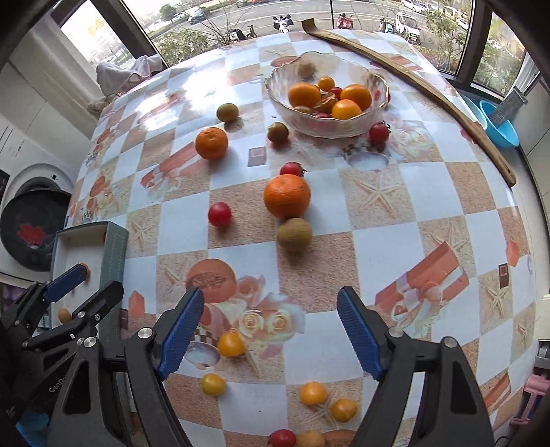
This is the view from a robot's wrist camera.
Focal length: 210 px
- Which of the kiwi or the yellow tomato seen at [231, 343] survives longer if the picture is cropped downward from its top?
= the yellow tomato
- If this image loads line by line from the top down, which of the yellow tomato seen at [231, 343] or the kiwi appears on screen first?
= the kiwi
